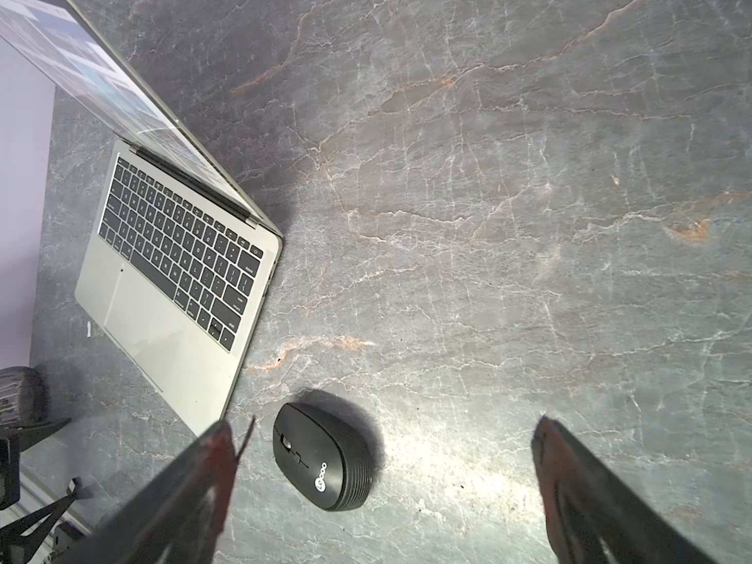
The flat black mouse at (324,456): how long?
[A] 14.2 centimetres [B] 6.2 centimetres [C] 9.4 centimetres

C

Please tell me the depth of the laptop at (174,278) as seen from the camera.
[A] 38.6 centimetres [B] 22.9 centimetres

A

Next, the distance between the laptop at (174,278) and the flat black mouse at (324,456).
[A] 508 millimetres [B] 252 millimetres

B

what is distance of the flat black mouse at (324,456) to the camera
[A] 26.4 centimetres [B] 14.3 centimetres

A

